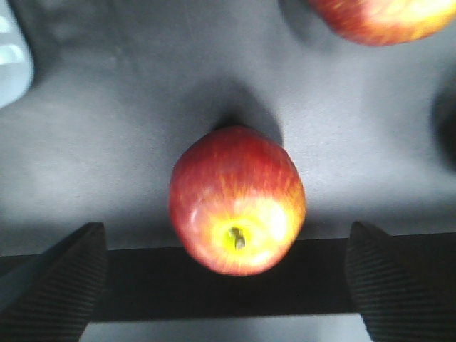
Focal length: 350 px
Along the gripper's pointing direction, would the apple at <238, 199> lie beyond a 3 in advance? no
